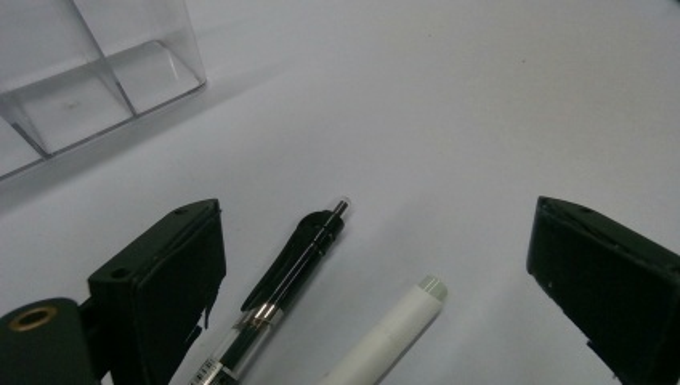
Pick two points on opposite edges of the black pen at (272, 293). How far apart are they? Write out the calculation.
True span ≈ 1.3 cm
Edges: (258, 284), (289, 305)
Apparent span = √((289 - 258)² + (305 - 284)²) = 37 px
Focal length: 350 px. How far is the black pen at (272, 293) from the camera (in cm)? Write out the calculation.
Depth = focal length · true span / apparent span = 350 · 1.3 / 37 = 12.3 cm
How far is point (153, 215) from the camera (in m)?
0.148
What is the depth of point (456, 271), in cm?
14.3
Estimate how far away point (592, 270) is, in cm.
7.3
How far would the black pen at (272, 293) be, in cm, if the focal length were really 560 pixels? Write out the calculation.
Depth = focal length · true span / apparent span = 560 · 1.3 / 37 = 19.7 cm
